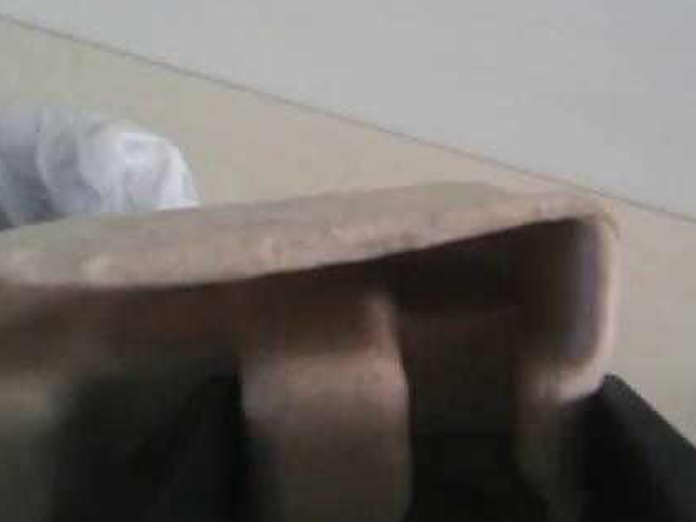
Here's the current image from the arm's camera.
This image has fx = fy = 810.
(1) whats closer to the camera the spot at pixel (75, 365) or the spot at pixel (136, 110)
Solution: The spot at pixel (75, 365).
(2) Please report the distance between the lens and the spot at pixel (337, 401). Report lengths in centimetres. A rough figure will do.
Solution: Roughly 10 cm.
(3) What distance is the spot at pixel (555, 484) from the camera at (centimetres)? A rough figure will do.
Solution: Roughly 11 cm.
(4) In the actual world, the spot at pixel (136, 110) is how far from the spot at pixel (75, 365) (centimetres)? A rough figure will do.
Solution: Roughly 56 cm.
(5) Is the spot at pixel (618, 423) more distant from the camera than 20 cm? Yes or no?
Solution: No.
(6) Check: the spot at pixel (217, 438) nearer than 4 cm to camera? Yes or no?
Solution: No.
